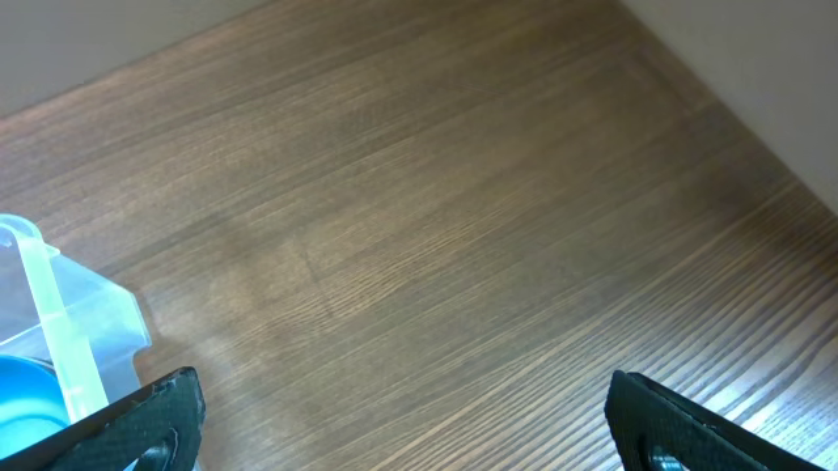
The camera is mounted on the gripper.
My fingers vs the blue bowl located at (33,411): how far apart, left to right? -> 29.3 centimetres left
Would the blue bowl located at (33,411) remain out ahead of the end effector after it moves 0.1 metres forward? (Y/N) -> Y
